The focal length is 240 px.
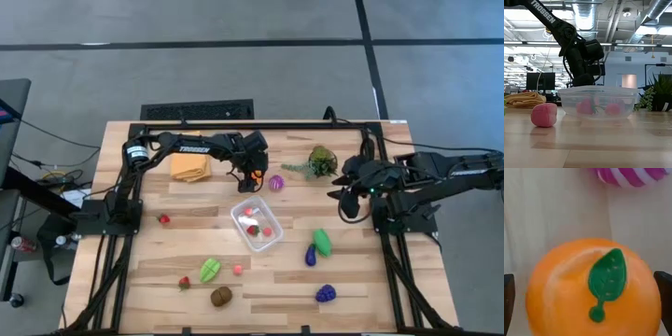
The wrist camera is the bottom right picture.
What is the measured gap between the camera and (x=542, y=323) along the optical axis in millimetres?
83

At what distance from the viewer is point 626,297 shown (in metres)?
0.09

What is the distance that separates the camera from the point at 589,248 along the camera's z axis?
8.8 centimetres

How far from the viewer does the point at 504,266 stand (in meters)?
0.12

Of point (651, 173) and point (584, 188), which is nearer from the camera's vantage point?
point (651, 173)

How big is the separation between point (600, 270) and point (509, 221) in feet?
0.21

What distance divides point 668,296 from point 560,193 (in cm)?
7.2

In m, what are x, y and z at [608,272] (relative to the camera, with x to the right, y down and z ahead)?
(0.007, 0.007, 0.084)

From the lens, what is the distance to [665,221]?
12.8cm

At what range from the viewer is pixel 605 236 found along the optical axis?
0.411ft

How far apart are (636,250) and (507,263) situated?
2.66 inches

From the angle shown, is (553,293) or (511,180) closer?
(553,293)

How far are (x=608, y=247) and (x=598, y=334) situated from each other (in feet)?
0.10

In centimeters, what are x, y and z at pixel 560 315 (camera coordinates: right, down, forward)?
(-1.0, 2.2, 8.2)

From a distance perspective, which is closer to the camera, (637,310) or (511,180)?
(637,310)

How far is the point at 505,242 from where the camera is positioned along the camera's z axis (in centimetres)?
12.1

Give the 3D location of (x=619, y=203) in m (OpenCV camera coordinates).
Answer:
(0.016, -0.026, 0.126)

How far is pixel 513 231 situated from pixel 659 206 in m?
0.08

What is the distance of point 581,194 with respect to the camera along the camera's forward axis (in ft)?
0.41

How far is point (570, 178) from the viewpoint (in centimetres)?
12.5

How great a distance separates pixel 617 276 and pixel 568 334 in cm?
2.6
